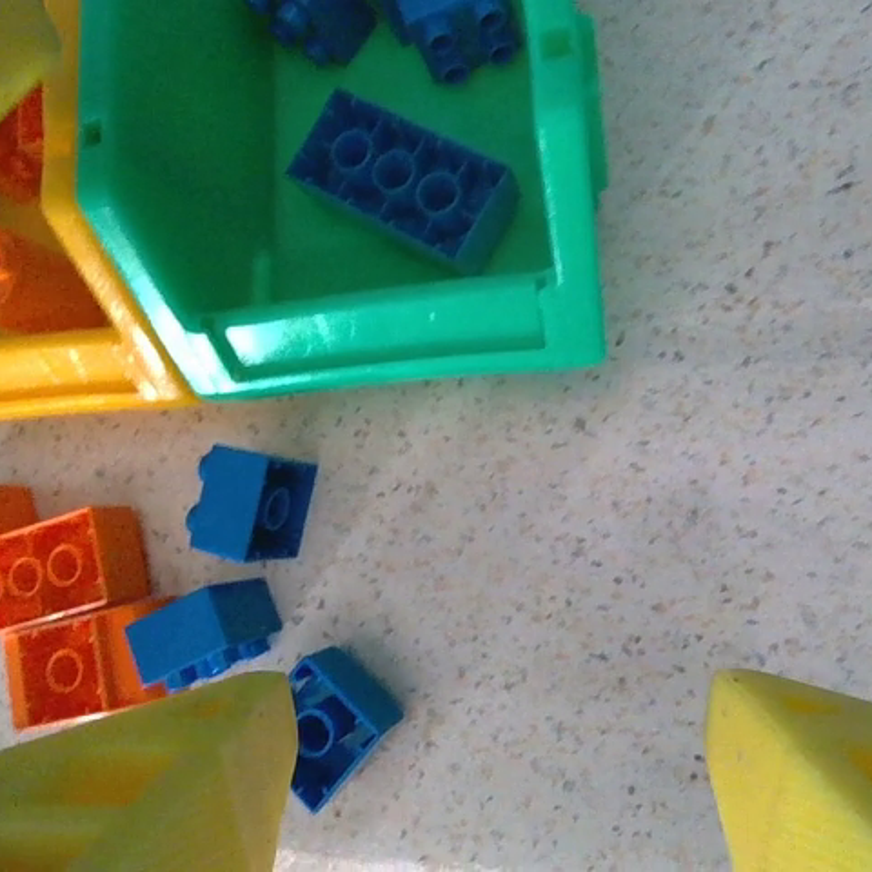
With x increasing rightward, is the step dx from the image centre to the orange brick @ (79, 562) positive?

no

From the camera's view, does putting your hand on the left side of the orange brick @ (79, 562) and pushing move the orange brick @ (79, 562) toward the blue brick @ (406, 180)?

yes

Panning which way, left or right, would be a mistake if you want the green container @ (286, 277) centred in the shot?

right

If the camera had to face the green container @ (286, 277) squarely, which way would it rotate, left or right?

left

